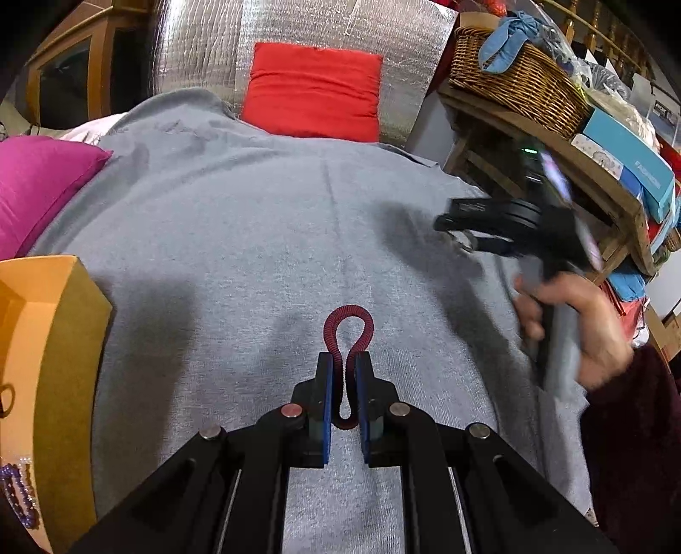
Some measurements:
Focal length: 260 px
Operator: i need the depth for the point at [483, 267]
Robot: Approximately 316 mm.
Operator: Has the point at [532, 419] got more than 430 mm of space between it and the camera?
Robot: No.
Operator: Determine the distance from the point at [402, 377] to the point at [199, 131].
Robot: I'd say 492 mm.
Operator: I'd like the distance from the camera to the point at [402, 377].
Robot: 183 mm from the camera.
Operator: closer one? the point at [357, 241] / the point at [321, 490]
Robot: The point at [321, 490] is the nearer one.
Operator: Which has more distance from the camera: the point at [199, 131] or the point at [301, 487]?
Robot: My answer is the point at [199, 131].
